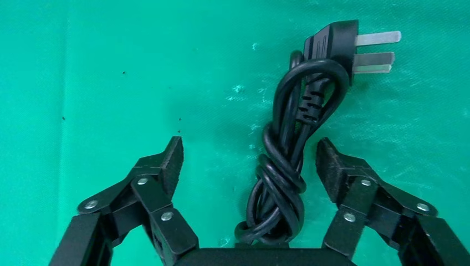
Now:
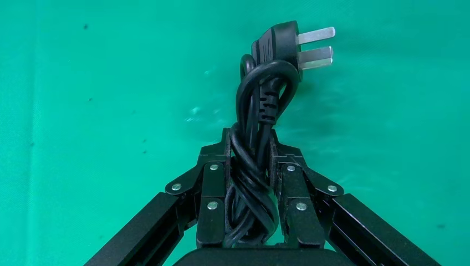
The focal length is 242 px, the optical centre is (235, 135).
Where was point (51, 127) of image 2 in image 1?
[83, 99]
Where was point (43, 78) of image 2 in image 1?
[76, 47]
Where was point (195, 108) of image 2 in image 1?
[237, 85]
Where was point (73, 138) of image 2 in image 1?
[105, 112]
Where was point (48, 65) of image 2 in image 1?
[81, 33]
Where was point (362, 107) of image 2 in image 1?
[431, 92]
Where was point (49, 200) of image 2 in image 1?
[81, 175]
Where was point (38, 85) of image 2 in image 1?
[71, 54]
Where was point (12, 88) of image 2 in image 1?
[45, 57]
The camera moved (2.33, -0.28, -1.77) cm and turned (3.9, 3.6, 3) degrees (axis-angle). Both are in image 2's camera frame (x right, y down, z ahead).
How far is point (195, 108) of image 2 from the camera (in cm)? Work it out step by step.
In image 1: (237, 85)
Lens distortion: small
With the camera's turn undone = (237, 85) rotated by (-3.9, -3.6, -3) degrees = (220, 102)
Disparity in x = 220 - 195 = 25 px
Pixels from centre = 220 - 235 = -15 px
Depth = (focal length × move right - pixels from centre × move ahead) / disparity = (242 × 2.33 - (-15) × (-1.77)) / 25 = (563.86 - 26.55) / 25 = 537.31 / 25 = 21.5 cm
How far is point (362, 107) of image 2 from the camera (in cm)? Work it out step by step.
In image 1: (431, 92)
Lens distortion: small
With the camera's turn undone = (431, 92) rotated by (-3.9, -3.6, -3) degrees = (403, 101)
Disparity in x = 403 - 362 = 41 px
Pixels from centre = 403 - 235 = 168 px
Depth = (focal length × move right - pixels from centre × move ahead) / disparity = (242 × 2.33 - 168 × (-1.77)) / 41 = (563.86 - (-297.36)) / 41 = 861.22 / 41 = 21.0 cm
